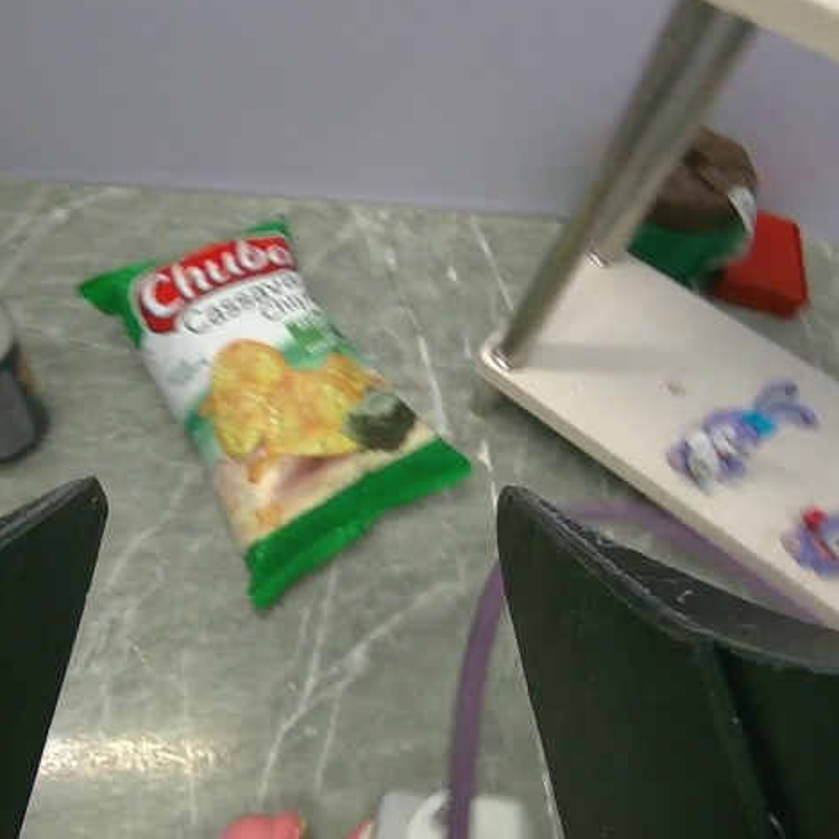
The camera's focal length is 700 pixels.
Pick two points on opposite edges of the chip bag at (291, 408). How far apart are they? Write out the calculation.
Physical size ≈ 23.8 cm
Opposite edges: (203, 247), (361, 534)
Size in the image = √((361 − 203)² + (534 − 247)²) = 328 px
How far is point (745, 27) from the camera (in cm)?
43.6
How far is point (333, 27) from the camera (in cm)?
56.2
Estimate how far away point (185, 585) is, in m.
0.469
